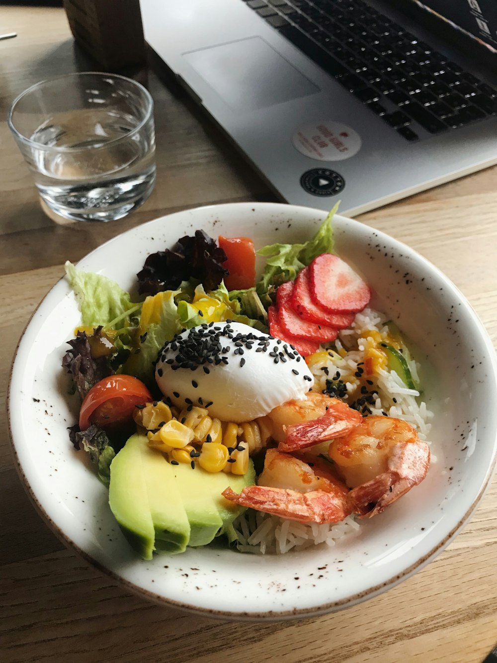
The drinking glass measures 8.5 cm across.
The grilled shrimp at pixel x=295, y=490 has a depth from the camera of 30.9 cm.
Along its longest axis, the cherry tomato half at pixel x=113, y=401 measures 3.1 cm.
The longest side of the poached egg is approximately 7.0 cm.
